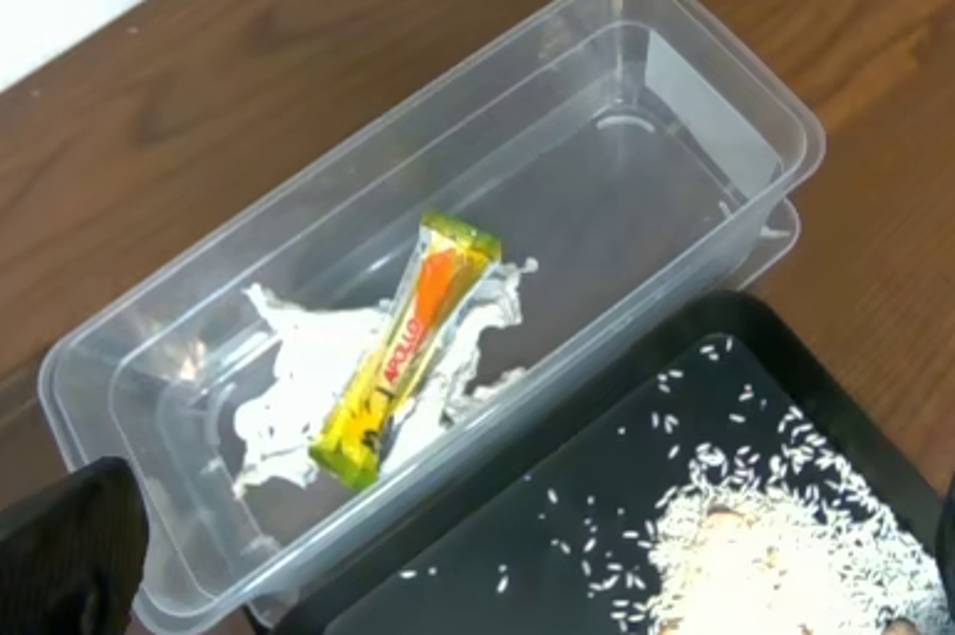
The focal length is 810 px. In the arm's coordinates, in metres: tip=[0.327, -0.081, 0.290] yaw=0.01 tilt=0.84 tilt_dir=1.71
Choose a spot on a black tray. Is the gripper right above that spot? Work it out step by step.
Black tray: at (487, 591)
Spot straight below the gripper: (628, 573)
Gap right in the image ≈ -0.064 m
Gap up in the image ≈ -0.007 m
Image right, in the arm's axes = (cos(yaw), sin(yaw)) = (cos(0.01), sin(0.01)) = (1.000, 0.010)
Image up, in the arm's axes = (-sin(yaw), cos(yaw)) = (-0.010, 1.000)
Move = gap right × image right + gap up × image up = -0.064 × (1.000, 0.010) + (-0.007) × (-0.010, 1.000) = (-0.064, -0.008) m
Target = tip + move = (0.327, -0.081) + (-0.064, -0.008) = (0.263, -0.089) m
Length of the move = √((-0.064)² + (-0.008)²) = 0.064 m
Lined up (within 0.02 m)? 0.064 ≥ 0.02, so no
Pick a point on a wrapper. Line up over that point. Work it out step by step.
Wrapper: at (405, 353)
Spot straight below the gripper: (628, 573)
Gap right in the image ≈ -0.101 m
Gap up in the image ≈ 0.098 m
Image right, in the arm's axes = (cos(yaw), sin(yaw)) = (cos(0.01), sin(0.01)) = (1.000, 0.010)
Image up, in the arm's axes = (-sin(yaw), cos(yaw)) = (-0.010, 1.000)
Move = gap right × image right + gap up × image up = -0.101 × (1.000, 0.010) + 0.098 × (-0.010, 1.000) = (-0.102, 0.097) m
Target = tip + move = (0.327, -0.081) + (-0.102, 0.097) = (0.225, 0.016) m
Length of the move = √((-0.102)² + 0.097²) = 0.141 m
Lined up before moving (within 0.02 m)? 0.141 ≥ 0.02, so no
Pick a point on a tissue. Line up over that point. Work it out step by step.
Tissue: at (281, 427)
Spot straight below the gripper: (628, 573)
Gap right in the image ≈ -0.166 m
Gap up in the image ≈ 0.066 m
Image right, in the arm's axes = (cos(yaw), sin(yaw)) = (cos(0.01), sin(0.01)) = (1.000, 0.010)
Image up, in the arm's axes = (-sin(yaw), cos(yaw)) = (-0.010, 1.000)
Move = gap right × image right + gap up × image up = -0.166 × (1.000, 0.010) + 0.066 × (-0.010, 1.000) = (-0.167, 0.064) m
Target = tip + move = (0.327, -0.081) + (-0.167, 0.064) = (0.160, -0.017) m
Length of the move = √((-0.167)² + 0.064²) = 0.179 m
Lined up before moving (within 0.02 m)? 0.179 ≥ 0.02, so no
